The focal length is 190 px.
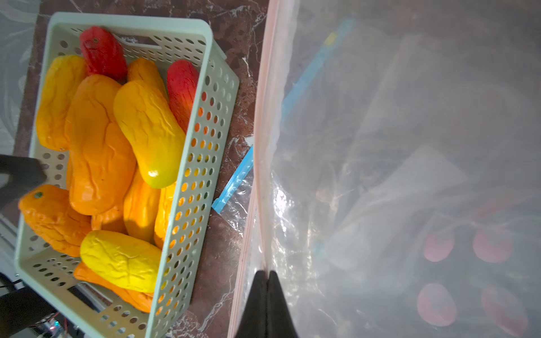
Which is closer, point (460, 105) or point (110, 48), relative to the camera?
point (460, 105)

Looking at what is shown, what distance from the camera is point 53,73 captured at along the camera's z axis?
23.6 centimetres

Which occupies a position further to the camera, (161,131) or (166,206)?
(166,206)

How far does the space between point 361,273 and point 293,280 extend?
0.07 m

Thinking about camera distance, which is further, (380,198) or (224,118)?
(224,118)

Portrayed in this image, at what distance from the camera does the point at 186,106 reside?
22.4 cm

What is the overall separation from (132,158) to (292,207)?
199mm

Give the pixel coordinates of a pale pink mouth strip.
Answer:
[263, 117]

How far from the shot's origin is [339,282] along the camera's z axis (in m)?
0.21

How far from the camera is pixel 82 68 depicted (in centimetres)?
25.1

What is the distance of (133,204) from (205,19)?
0.841 feet

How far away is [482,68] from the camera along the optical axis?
0.17 metres

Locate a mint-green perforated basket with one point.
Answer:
(204, 140)

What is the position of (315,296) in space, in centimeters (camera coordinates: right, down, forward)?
(5.9, 13.6, 21.9)

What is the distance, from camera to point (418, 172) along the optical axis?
186 millimetres

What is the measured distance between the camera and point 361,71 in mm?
204

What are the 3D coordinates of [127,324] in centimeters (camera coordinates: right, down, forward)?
(-16.4, 17.3, 22.7)

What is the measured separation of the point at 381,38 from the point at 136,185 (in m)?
0.32

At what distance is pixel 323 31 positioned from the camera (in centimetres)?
21.7
